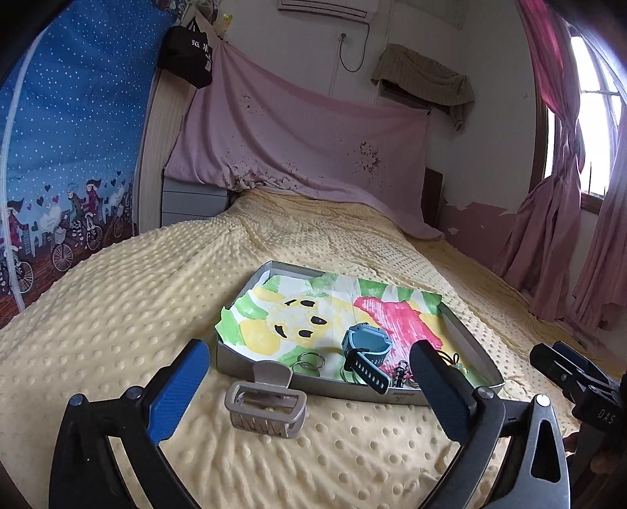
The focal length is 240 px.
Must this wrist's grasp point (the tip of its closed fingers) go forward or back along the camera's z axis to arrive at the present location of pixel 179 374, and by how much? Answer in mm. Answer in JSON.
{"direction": "back", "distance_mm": 54}

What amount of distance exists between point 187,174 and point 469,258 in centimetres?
170.3

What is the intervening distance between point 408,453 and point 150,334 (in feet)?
0.91

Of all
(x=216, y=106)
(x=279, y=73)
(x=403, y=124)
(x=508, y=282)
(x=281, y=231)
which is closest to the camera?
(x=281, y=231)

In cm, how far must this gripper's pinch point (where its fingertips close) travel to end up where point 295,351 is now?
14.4

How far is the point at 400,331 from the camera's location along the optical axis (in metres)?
0.36

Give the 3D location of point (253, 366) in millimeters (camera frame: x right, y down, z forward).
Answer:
(-47, 78, 187)

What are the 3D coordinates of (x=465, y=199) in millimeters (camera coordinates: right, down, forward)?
(1098, -518, 1393)

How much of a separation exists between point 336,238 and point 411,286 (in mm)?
316

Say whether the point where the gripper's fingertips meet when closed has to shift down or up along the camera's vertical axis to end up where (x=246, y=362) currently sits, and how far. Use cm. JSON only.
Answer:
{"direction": "down", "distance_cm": 4.2}

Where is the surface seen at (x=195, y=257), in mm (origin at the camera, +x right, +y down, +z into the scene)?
(-200, -28, 390)

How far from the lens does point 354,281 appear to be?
427mm

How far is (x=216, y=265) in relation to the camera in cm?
39.7

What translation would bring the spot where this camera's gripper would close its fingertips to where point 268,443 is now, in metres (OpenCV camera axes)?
(-0.031, 0.094, 0.017)

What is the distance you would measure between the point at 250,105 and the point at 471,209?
1.64m

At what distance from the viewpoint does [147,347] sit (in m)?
0.19

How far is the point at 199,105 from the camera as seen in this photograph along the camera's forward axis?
1.14 metres

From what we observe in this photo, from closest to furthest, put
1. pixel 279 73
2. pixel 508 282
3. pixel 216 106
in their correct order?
pixel 508 282 → pixel 216 106 → pixel 279 73

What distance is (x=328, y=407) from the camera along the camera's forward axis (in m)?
0.19

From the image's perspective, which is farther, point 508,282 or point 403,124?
point 403,124

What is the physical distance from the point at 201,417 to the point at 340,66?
204.1 cm

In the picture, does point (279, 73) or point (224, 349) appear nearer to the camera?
point (224, 349)

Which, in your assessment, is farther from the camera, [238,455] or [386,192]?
[386,192]

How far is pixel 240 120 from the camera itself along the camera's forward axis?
4.151 ft

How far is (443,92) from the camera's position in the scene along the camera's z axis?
1.24m

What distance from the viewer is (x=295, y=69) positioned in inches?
51.13

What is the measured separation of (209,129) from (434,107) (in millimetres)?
1676
